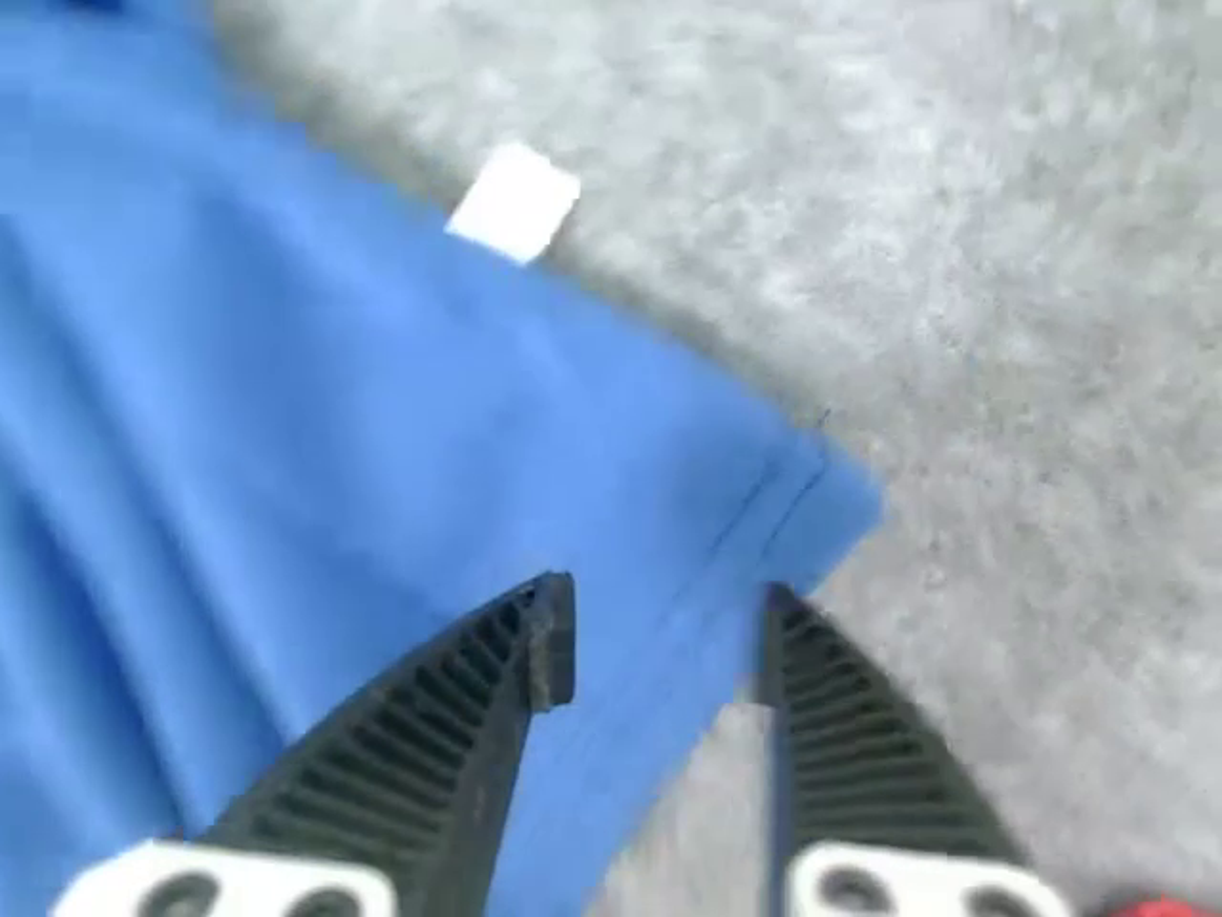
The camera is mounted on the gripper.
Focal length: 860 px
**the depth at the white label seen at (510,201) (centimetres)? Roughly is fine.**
Roughly 14cm.

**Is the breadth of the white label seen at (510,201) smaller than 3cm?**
Yes.

